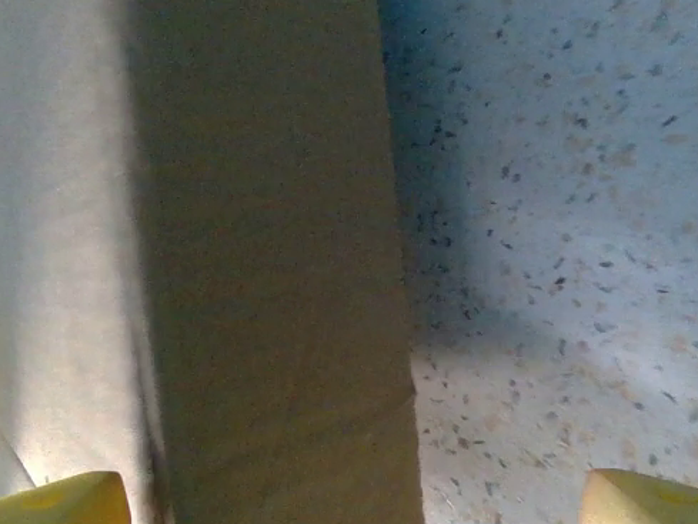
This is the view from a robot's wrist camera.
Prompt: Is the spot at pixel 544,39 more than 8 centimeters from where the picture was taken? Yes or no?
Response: Yes

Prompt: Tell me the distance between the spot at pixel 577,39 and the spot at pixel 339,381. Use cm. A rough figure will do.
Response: 9 centimeters

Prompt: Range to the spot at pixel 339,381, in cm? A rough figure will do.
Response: Depth: 10 centimeters.

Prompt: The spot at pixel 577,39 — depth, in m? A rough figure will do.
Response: Estimated at 0.12 meters.

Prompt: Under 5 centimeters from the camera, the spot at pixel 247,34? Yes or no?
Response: No

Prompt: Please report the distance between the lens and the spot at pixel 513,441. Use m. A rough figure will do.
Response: Maybe 0.13 meters.

